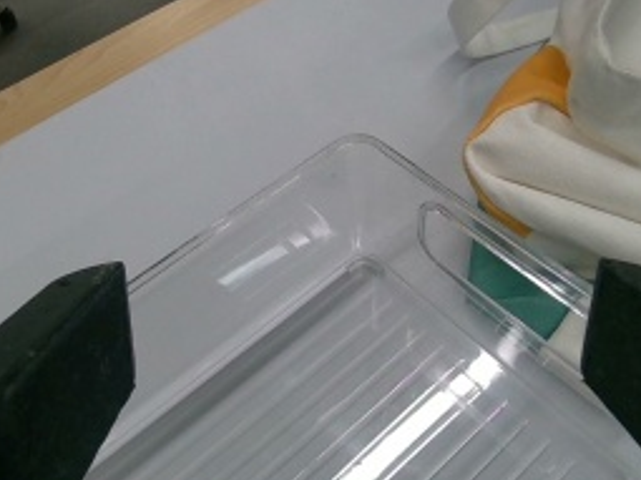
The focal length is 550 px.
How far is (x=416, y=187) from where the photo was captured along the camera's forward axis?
195mm

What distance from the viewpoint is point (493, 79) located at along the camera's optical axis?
334 millimetres

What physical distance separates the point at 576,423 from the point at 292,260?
13.9 centimetres

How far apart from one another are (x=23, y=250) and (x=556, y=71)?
288 millimetres

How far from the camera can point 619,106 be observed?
0.199 meters

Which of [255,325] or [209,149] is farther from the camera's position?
[209,149]

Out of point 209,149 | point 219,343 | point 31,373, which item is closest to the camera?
point 31,373

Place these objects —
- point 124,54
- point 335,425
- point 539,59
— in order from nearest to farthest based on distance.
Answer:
point 335,425 < point 539,59 < point 124,54

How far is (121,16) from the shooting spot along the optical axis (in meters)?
1.613

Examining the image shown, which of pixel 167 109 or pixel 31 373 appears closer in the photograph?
pixel 31 373

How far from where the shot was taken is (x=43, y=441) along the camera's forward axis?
0.067m

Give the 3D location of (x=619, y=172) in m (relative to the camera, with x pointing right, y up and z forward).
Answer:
(0.109, 0.025, 0.202)

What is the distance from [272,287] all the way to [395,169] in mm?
89

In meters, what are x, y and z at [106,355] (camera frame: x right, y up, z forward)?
(-0.034, -0.019, 0.086)

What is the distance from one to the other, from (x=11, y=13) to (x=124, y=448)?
72.28 inches

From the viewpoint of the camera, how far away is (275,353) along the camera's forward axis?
23.6 centimetres

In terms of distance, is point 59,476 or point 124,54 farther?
point 124,54

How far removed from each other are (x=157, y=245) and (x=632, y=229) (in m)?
0.214

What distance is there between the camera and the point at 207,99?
35.1cm

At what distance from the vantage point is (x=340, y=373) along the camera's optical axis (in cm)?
22.8

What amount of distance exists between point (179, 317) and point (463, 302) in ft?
0.425

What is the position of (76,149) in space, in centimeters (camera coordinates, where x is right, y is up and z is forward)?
(-15.2, 5.6, 33.6)

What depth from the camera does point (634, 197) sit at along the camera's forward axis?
19.9 centimetres
